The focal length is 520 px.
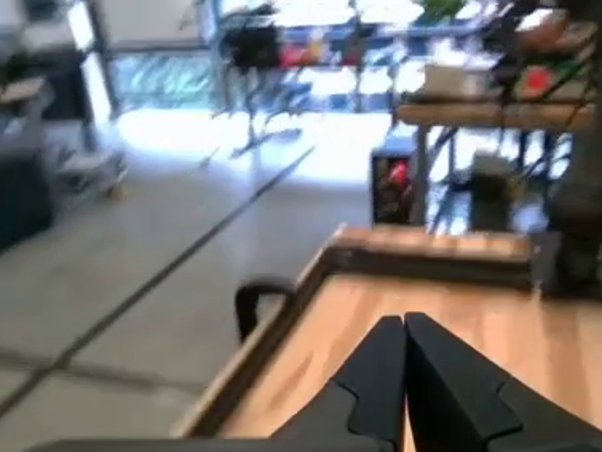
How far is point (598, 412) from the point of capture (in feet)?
1.652

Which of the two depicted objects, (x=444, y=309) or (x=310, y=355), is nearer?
(x=310, y=355)

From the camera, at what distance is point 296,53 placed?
12.854 feet

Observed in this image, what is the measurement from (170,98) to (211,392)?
4.079 m

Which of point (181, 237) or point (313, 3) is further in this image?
point (313, 3)

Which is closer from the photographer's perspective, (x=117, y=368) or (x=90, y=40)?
(x=117, y=368)

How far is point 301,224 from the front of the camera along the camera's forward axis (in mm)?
3146

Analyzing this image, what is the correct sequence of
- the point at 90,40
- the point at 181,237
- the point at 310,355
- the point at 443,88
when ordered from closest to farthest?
the point at 310,355, the point at 443,88, the point at 181,237, the point at 90,40

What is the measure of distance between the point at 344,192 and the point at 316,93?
2.891 ft

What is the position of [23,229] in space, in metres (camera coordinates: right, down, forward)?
(-1.509, 0.022, 2.981)

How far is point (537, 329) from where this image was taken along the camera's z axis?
0.664 m

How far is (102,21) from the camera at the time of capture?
4.267 m

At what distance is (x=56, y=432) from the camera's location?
5.221ft

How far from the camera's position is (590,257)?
679mm

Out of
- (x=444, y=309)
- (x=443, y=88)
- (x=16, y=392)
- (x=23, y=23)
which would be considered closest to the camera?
(x=444, y=309)

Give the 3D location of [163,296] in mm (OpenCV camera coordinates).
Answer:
(-612, 321, 2397)

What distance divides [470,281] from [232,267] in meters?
1.931

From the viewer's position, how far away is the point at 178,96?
14.205 ft

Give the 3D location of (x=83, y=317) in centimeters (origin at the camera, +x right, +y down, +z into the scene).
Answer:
(-90.4, 38.6, 225.2)

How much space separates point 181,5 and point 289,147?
1.350m

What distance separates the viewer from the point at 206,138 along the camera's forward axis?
4.436 m

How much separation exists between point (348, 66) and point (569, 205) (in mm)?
3350

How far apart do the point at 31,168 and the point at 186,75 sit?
1.704 metres
